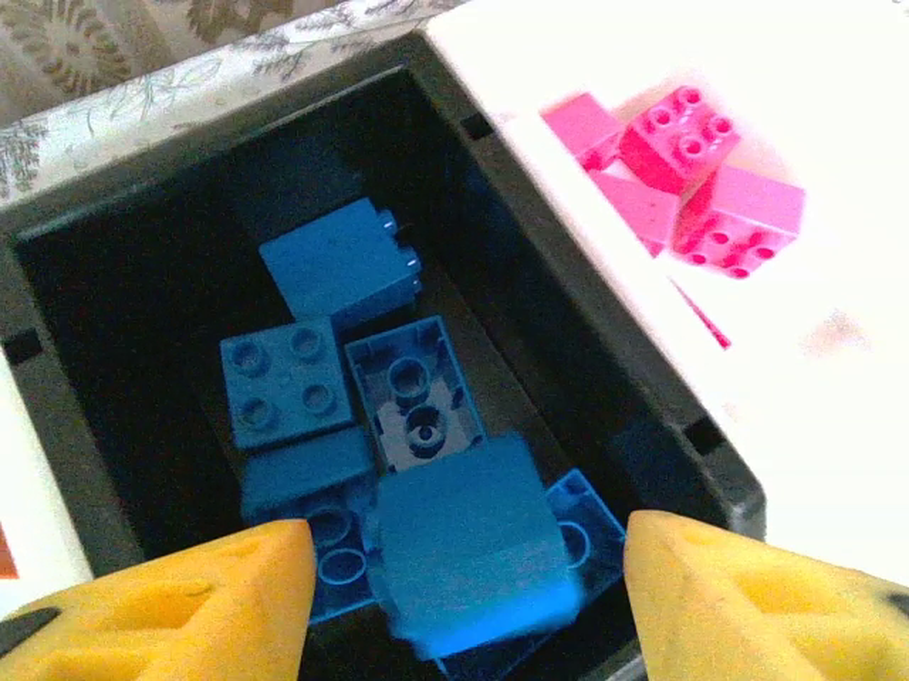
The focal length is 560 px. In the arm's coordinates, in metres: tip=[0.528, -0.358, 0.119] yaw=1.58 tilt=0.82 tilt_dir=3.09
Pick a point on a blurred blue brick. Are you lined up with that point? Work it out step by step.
Blurred blue brick: pixel (462, 545)
Where the gripper would land, going straight down: (462, 545)
Offset right in the image: about 0.000 m
Offset up in the image: about 0.000 m
Image right, in the arm's axes = (cos(yaw), sin(yaw)) = (cos(1.58), sin(1.58)) = (-0.009, 1.000)
Image up, in the arm's axes = (-sin(yaw), cos(yaw)) = (-1.000, -0.009)
Move = offset right * image right + offset up * image up = 0.000 * (-0.009, 1.000) + 0.000 * (-1.000, -0.009) = (0.000, 0.000) m
Target = tip + move = (0.528, -0.358) + (0.000, 0.000) = (0.528, -0.358) m
Length of the move = sqrt(0.000^2 + 0.000^2) = 0.000 m
Lined up (within 0.02 m)? 0.000 < 0.02, so yes
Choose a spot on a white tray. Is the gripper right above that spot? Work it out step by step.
White tray: pixel (852, 342)
Where the gripper would land, going straight down: (462, 545)
Offset right in the image: about 0.150 m
Offset up in the image: about 0.070 m
Image right, in the arm's axes = (cos(yaw), sin(yaw)) = (cos(1.58), sin(1.58)) = (-0.009, 1.000)
Image up, in the arm's axes = (-sin(yaw), cos(yaw)) = (-1.000, -0.009)
Move = offset right * image right + offset up * image up = 0.150 * (-0.009, 1.000) + 0.070 * (-1.000, -0.009) = (-0.071, 0.149) m
Target = tip + move = (0.528, -0.358) + (-0.071, 0.149) = (0.457, -0.209) m
Length of the move = sqrt((-0.071)^2 + 0.149^2) = 0.165 m
Lined up (within 0.02 m)? 0.165 >= 0.02, so no
